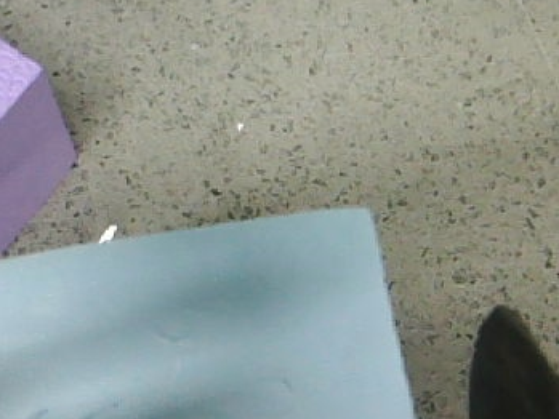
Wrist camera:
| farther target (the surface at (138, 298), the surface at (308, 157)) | The surface at (308, 157) |
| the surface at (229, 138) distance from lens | 244 mm |
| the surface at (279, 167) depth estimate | 243 mm |
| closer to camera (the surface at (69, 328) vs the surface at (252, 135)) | The surface at (69, 328) |
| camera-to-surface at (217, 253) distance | 98 mm |
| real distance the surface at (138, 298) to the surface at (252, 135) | 154 mm |
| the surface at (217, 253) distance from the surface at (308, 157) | 149 mm |
